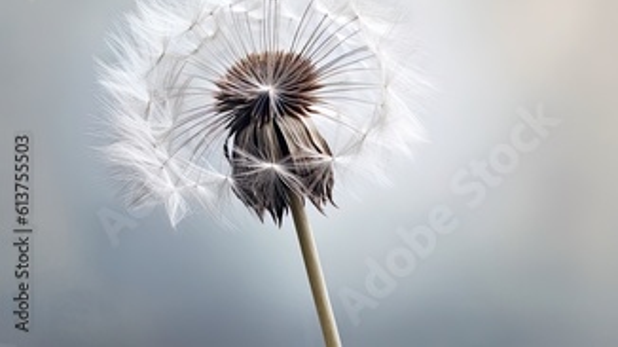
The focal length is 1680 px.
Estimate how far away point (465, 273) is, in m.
0.273
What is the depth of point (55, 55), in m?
0.269
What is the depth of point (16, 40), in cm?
26.9
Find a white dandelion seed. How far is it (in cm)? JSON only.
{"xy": [256, 88], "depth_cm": 22.9}
